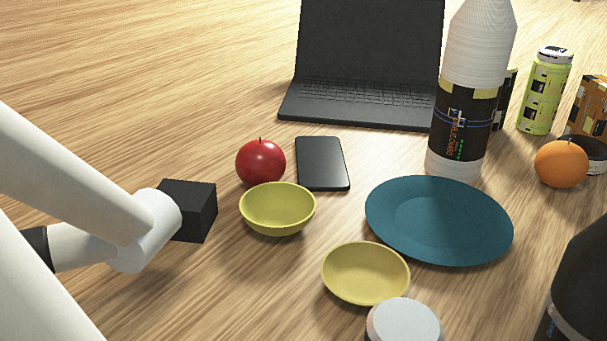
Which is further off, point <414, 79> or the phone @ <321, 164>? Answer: Point <414, 79>, by depth.
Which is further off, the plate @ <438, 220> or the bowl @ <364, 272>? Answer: The plate, by depth.
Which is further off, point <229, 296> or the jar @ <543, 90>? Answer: The jar @ <543, 90>, by depth.
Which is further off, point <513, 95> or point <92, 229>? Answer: Point <513, 95>, by depth.
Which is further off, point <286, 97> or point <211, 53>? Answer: Point <211, 53>, by depth.
